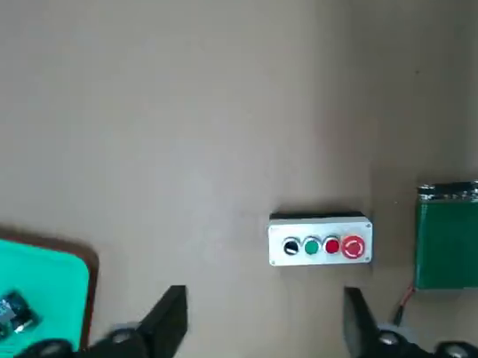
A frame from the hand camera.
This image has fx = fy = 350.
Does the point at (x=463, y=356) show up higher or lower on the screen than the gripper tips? Lower
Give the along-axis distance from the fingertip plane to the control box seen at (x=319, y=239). About 400 mm
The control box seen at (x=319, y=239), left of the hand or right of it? Right
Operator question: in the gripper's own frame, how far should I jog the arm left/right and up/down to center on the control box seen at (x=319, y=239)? Right: 58 mm, down: 87 mm
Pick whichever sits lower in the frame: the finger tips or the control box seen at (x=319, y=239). The finger tips
